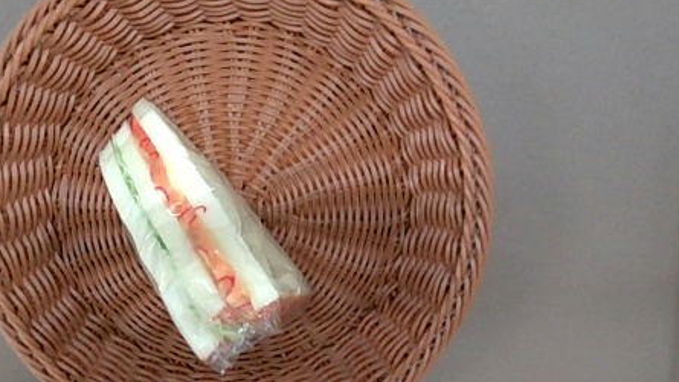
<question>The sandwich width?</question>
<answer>2.3 inches.</answer>
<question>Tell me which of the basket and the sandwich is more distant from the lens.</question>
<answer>The basket.</answer>
